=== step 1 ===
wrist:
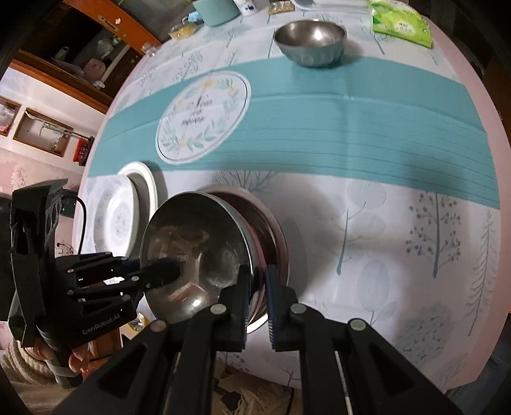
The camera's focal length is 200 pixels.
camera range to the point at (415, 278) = 0.147 m
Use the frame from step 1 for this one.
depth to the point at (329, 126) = 0.205 m
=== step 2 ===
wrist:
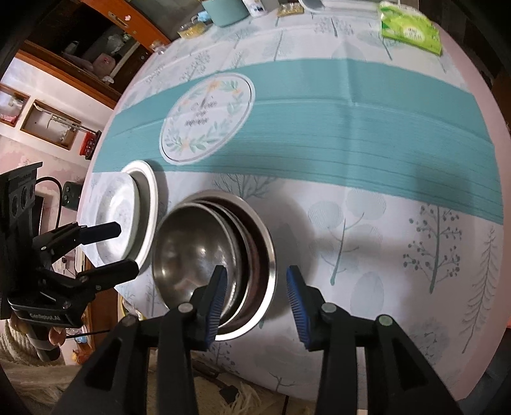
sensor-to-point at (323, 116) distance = 0.209 m
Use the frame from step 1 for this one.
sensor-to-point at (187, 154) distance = 0.279 m
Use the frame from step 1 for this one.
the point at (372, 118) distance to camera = 0.185 m
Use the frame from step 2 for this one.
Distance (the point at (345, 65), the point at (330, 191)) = 0.217 m
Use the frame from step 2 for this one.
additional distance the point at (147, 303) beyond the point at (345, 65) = 0.061 m
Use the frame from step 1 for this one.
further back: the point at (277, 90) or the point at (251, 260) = the point at (277, 90)
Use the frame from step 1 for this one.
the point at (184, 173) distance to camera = 0.275 m
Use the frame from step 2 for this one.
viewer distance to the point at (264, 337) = 0.192 m
